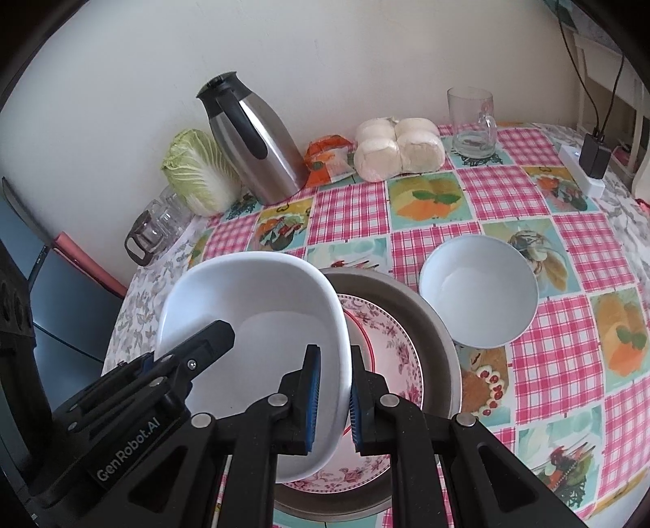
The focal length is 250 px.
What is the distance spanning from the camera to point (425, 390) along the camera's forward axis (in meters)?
0.163

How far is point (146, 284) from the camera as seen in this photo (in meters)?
0.534

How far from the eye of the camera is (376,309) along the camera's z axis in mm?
209

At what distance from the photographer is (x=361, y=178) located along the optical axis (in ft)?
1.318

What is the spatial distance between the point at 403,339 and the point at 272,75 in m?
0.554

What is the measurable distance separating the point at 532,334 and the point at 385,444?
0.744 feet

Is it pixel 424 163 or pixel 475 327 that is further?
pixel 424 163

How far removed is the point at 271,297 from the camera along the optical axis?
139 millimetres

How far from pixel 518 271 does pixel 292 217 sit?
1.148 feet

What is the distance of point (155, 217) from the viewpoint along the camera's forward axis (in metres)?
0.503

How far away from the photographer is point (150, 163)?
1.801 feet

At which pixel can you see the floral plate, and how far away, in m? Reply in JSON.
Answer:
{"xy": [391, 350], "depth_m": 0.203}

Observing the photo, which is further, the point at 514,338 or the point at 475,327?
the point at 475,327

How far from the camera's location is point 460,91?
27.4 cm

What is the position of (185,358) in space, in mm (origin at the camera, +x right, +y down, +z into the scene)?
(-68, 34, 102)

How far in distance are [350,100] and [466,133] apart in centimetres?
26.1

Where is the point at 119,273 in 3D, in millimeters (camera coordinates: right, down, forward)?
(-1288, -80, 1128)

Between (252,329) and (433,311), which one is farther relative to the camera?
(433,311)
